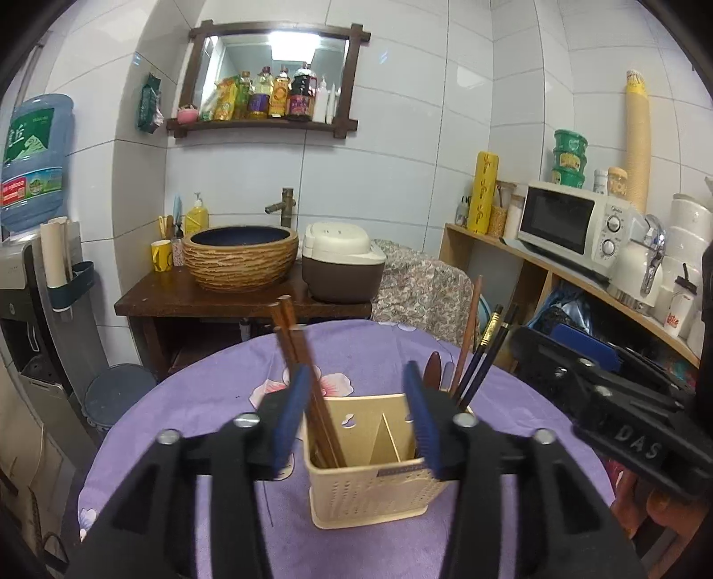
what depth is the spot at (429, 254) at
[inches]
approximately 51.2in
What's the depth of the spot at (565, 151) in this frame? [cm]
approximately 66.9cm
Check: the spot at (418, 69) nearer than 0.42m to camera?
no
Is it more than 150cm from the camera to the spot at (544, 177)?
no
